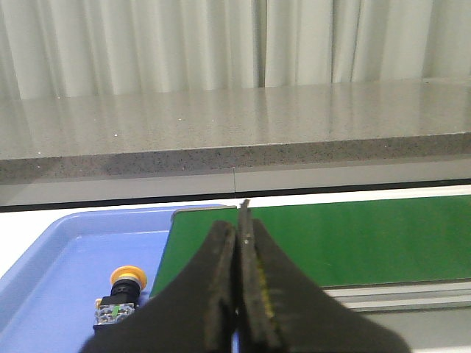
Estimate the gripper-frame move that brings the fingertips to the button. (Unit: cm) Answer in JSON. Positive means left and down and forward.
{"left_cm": 10.9, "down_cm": 17.7, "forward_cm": 19.5}
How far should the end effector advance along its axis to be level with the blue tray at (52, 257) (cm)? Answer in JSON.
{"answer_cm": 30.2}
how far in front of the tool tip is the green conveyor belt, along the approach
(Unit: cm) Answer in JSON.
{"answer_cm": 22.1}
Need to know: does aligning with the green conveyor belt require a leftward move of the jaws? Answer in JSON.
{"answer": false}
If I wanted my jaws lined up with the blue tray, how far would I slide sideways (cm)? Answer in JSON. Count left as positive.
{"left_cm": 23.0}
